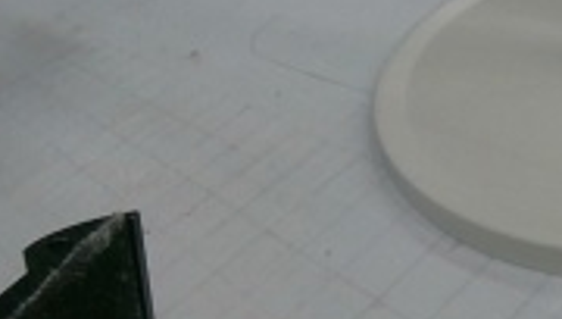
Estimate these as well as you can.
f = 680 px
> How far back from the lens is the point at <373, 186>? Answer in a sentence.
The distance between the lens and the point at <373, 186> is 24.9 centimetres.
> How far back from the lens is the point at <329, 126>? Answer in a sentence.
The distance between the lens and the point at <329, 126> is 29.0 centimetres.
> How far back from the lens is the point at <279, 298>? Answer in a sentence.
The distance between the lens and the point at <279, 298> is 22.0 centimetres.
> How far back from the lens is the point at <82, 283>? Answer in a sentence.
The distance between the lens and the point at <82, 283> is 7.9 centimetres.
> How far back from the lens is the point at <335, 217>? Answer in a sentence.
The distance between the lens and the point at <335, 217> is 24.3 centimetres.
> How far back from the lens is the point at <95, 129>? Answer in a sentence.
The distance between the lens and the point at <95, 129> is 35.7 centimetres.
